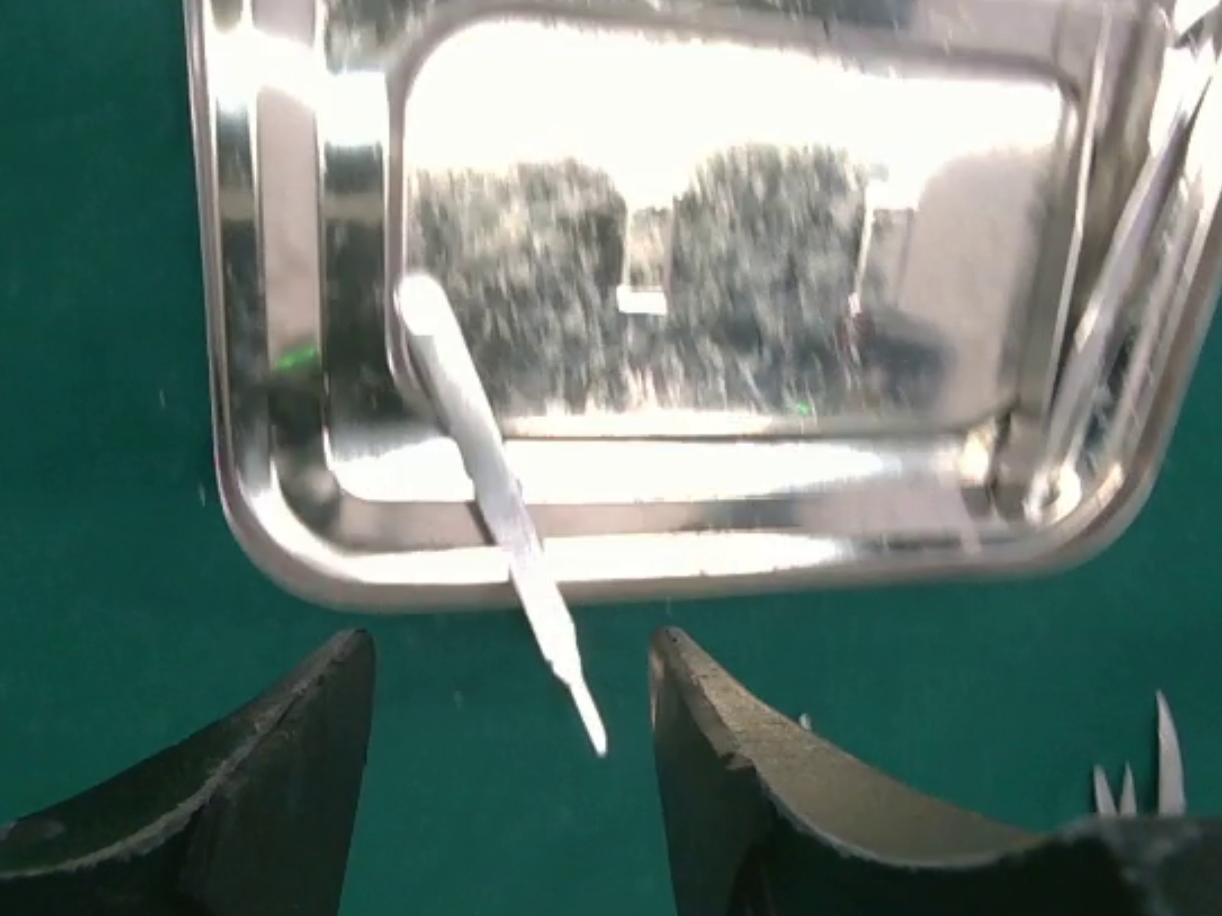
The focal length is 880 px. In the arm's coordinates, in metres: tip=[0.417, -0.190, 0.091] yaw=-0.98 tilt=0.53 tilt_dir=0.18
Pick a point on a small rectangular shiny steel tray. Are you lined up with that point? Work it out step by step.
Small rectangular shiny steel tray: pixel (829, 253)
Going straight down, the gripper lands at: (460, 502)
Gap right in the image ≈ 0.091 m
Gap up in the image ≈ 0.057 m
Image right, in the arm's axes = (cos(yaw), sin(yaw)) = (cos(-0.98), sin(-0.98)) = (0.557, -0.830)
Image up, in the arm's axes = (-sin(yaw), cos(yaw)) = (0.830, 0.557)
Move = gap right * image right + gap up * image up = 0.091 * (0.557, -0.830) + 0.057 * (0.830, 0.557) = (0.098, -0.044) m
Target = tip + move = (0.417, -0.190) + (0.098, -0.044) = (0.515, -0.234) m
Distance to move = sqrt(0.098^2 + (-0.044)^2) = 0.107 m
Lined up (within 0.02 m)? 0.107 >= 0.02, so no
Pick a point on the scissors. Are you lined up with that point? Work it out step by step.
Scissors: pixel (1169, 752)
Going straight down, the gripper lands at: (460, 502)
Gap right in the image ≈ 0.245 m
Gap up in the image ≈ -0.115 m
Image right, in the arm's axes = (cos(yaw), sin(yaw)) = (cos(-0.98), sin(-0.98)) = (0.557, -0.830)
Image up, in the arm's axes = (-sin(yaw), cos(yaw)) = (0.830, 0.557)
Move = gap right * image right + gap up * image up = 0.245 * (0.557, -0.830) + (-0.115) * (0.830, 0.557) = (0.041, -0.267) m
Target = tip + move = (0.417, -0.190) + (0.041, -0.267) = (0.458, -0.457) m
Distance to move = sqrt(0.041^2 + (-0.267)^2) = 0.270 m
Lined up (within 0.02 m)? 0.270 >= 0.02, so no
